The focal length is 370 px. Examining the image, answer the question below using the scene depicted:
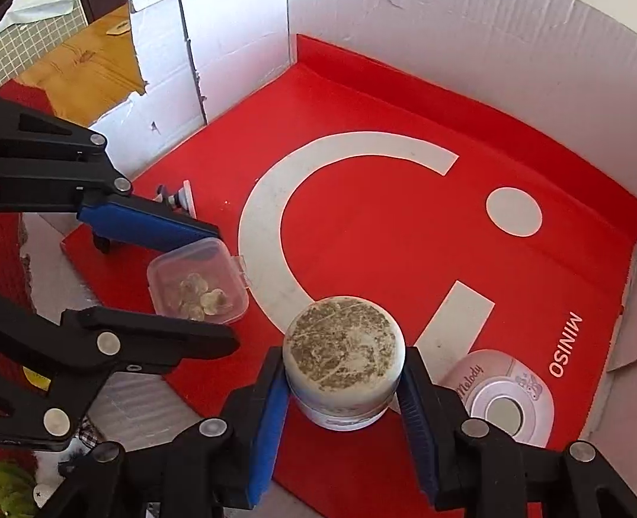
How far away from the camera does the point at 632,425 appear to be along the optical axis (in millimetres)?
89

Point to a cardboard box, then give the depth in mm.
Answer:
(463,5), 144 mm

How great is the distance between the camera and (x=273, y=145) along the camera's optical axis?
199 mm

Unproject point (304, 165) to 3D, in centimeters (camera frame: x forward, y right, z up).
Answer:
(19.0, -0.8, 4.9)

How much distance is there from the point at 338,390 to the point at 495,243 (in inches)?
4.53

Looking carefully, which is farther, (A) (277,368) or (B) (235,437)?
(A) (277,368)

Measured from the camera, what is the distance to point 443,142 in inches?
7.73

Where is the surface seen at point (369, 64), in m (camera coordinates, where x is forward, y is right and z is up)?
(0.200, 0.030, 0.119)

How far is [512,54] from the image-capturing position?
146 millimetres

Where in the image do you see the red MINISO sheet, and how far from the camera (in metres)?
[374,242], 0.164 metres

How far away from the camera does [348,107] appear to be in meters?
0.214

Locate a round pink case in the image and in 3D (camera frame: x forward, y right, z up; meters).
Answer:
(507,403), at (0.098, 0.059, -0.046)

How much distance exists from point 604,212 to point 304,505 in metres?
0.206

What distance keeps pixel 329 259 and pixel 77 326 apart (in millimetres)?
106

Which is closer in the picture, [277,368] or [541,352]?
[277,368]

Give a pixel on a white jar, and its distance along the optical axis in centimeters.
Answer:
[344,346], 9.8 centimeters

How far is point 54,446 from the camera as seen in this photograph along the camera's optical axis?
0.204ft

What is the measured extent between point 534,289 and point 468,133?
0.099 m

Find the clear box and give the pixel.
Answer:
(196, 290)

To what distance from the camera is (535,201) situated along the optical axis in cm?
17.2

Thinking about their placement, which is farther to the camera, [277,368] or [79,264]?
[79,264]

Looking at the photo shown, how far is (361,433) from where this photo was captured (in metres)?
0.119
